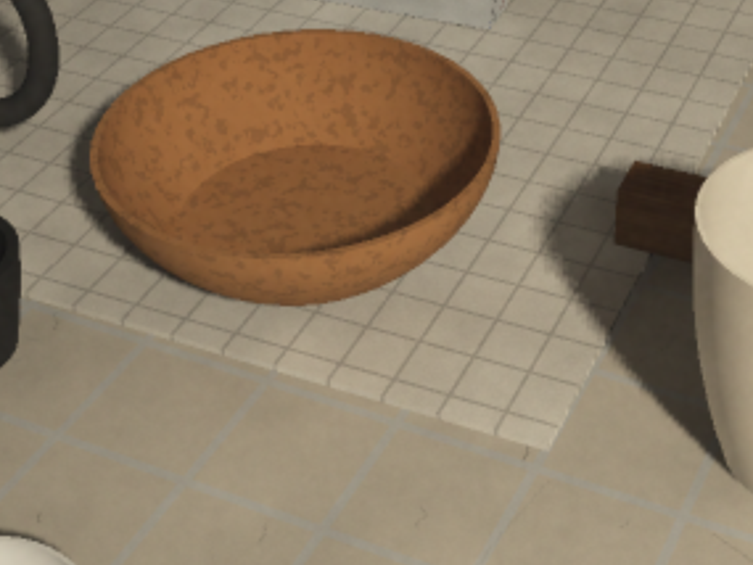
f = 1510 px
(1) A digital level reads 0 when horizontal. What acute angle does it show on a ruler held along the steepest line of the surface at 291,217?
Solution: 0 degrees
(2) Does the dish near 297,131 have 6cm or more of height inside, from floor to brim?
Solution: no
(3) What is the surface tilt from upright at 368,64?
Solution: 19 degrees
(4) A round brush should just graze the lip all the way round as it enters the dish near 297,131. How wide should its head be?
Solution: 12cm
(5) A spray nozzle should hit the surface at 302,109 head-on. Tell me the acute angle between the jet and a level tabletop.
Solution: 39 degrees
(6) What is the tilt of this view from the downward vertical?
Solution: 50 degrees
